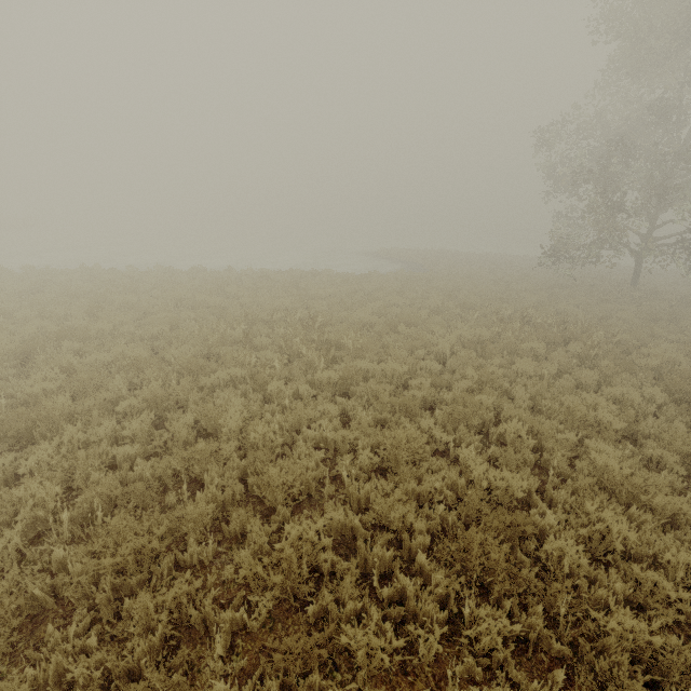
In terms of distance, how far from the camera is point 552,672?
10.6 ft

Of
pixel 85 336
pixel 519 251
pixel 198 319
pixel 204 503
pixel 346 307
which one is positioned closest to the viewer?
pixel 204 503

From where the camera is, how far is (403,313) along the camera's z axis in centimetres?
1379

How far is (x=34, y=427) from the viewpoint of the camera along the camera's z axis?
5793 millimetres

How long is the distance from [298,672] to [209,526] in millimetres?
2282

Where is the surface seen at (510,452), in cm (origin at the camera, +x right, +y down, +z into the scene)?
(286, 187, 601)

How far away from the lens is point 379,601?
389 cm

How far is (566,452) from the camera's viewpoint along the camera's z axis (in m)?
6.23

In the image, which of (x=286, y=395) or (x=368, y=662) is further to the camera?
(x=286, y=395)

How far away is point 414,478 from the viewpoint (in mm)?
5113

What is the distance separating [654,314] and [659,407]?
31.6 feet

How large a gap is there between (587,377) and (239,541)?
8.93 metres

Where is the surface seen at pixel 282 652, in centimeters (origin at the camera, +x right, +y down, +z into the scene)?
(-56, 274, 308)

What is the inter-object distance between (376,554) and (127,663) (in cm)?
253

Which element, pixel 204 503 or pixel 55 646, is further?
pixel 204 503

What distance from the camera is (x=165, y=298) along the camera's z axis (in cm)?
1427

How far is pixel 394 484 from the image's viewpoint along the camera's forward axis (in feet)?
17.0

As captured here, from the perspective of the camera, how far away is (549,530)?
4738 millimetres

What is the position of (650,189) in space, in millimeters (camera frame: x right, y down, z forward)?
(15339, -7846, 17375)

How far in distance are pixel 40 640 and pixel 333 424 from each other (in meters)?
4.39

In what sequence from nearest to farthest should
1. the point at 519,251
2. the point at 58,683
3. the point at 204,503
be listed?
the point at 58,683
the point at 204,503
the point at 519,251

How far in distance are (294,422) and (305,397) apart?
3.06 feet

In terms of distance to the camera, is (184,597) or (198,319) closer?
(184,597)
